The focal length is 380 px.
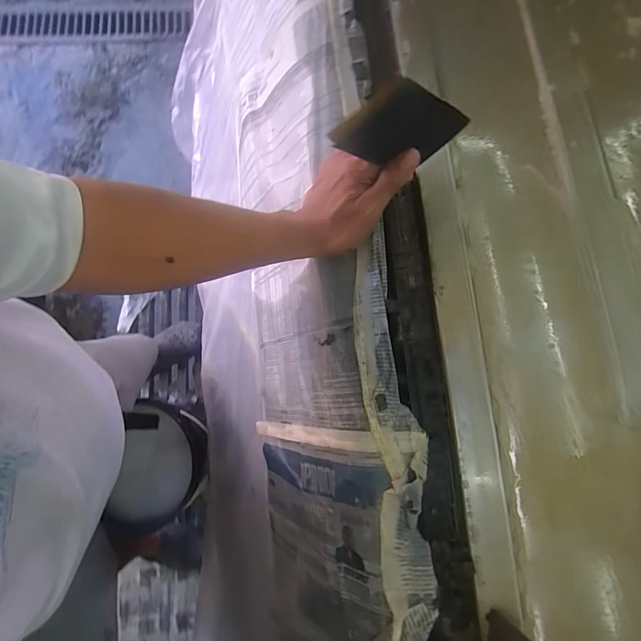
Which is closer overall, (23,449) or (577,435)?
(23,449)

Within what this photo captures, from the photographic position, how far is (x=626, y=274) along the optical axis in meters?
0.37

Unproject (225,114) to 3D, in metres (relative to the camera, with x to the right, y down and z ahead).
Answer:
(-0.179, -0.388, 0.713)

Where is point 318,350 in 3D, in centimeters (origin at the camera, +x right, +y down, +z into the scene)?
(-0.2, 3.2, 40.9)

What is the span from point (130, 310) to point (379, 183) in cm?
114.4

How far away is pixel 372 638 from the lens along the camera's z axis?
1.103 ft

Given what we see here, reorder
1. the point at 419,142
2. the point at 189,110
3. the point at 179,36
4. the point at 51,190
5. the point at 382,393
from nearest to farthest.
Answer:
the point at 51,190 < the point at 419,142 < the point at 382,393 < the point at 189,110 < the point at 179,36

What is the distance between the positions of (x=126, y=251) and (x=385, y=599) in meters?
0.37

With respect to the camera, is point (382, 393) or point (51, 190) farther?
point (382, 393)

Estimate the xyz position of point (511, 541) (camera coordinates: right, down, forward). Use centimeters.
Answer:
(16.9, 19.6, 33.6)

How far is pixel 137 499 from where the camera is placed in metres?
0.87

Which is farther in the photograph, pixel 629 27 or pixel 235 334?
pixel 235 334

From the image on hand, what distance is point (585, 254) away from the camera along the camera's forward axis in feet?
1.22

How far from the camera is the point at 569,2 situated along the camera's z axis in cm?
43.8

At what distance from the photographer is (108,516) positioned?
0.84 metres

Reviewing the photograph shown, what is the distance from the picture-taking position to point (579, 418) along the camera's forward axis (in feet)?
1.15

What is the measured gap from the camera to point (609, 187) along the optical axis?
0.39 meters

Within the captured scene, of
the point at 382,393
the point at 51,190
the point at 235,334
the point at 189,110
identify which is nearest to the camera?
the point at 51,190

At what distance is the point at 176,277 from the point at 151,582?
47.54 inches

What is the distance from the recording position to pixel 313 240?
13.79 inches

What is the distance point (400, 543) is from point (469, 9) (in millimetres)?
581

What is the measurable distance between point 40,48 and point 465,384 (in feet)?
9.32

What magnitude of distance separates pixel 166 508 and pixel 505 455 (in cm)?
80.7
